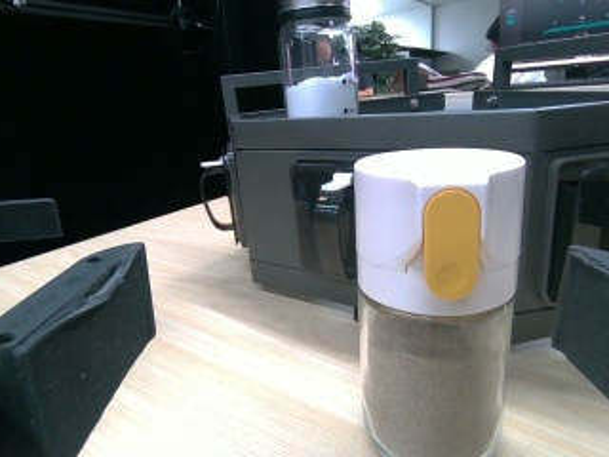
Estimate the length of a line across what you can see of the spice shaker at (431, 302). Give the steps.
Actual size ≈ 5.2 cm
Edges: (358, 302), (510, 302)
Size in pixels = 510 − 358 = 152 px
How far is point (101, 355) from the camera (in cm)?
7.2
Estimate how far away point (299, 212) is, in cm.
26.2
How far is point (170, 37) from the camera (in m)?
1.474
